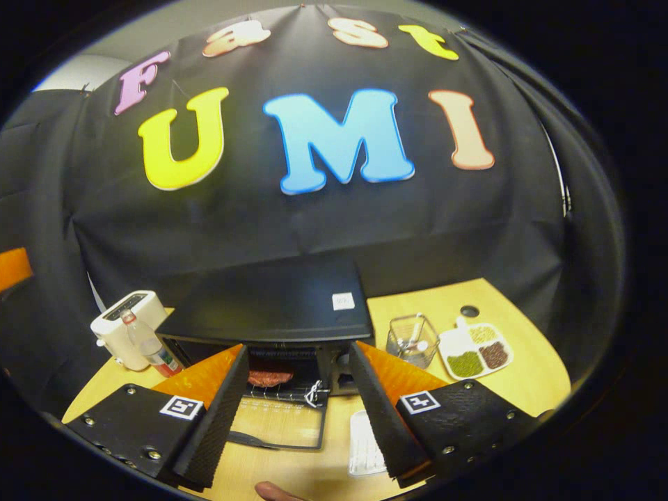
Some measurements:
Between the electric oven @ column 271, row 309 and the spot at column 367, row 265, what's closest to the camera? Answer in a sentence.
Of the electric oven @ column 271, row 309 and the spot at column 367, row 265, the camera is closer to the electric oven @ column 271, row 309.

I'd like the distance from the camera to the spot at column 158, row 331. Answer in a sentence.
The spot at column 158, row 331 has a depth from the camera of 256 mm.

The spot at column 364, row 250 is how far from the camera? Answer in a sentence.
The z-distance from the camera to the spot at column 364, row 250 is 573 mm.

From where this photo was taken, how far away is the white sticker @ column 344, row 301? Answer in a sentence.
From the viewpoint of this photo, the white sticker @ column 344, row 301 is 324 mm away.

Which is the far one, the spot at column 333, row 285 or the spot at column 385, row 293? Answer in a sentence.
Comparing the spot at column 385, row 293 and the spot at column 333, row 285, the more distant object is the spot at column 385, row 293.

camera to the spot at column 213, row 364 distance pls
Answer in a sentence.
The camera sees the spot at column 213, row 364 at a depth of 99 mm.

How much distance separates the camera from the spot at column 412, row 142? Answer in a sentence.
By my estimate, the spot at column 412, row 142 is 488 mm from the camera.

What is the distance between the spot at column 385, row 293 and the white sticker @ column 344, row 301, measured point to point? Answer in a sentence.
The vector from the spot at column 385, row 293 to the white sticker @ column 344, row 301 has a length of 328 mm.

